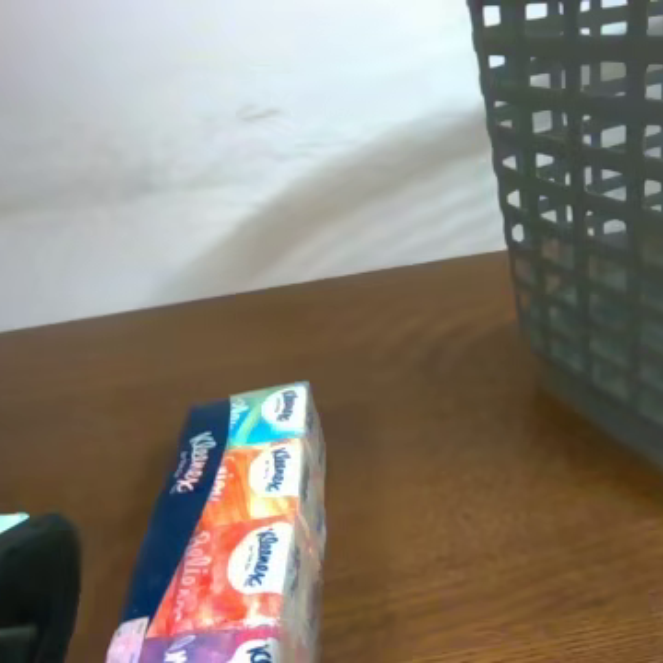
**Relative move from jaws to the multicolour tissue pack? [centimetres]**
left by 7 centimetres; down by 12 centimetres; forward by 9 centimetres

